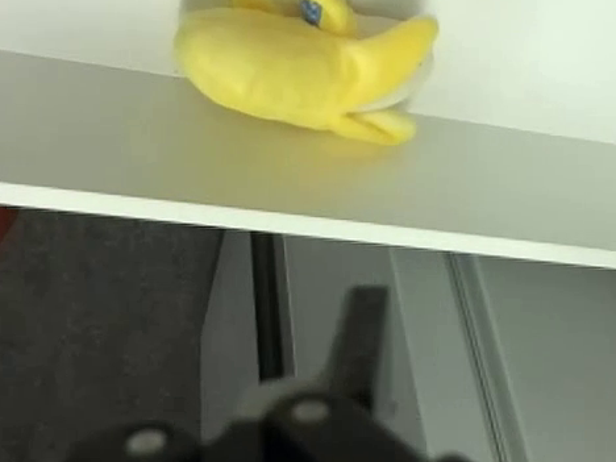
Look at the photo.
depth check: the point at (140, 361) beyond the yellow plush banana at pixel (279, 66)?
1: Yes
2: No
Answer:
1
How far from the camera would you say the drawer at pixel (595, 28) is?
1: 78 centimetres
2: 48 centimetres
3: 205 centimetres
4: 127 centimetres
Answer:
2
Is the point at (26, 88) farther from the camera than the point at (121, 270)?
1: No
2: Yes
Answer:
1
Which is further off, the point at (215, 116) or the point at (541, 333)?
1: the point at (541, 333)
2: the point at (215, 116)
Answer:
1
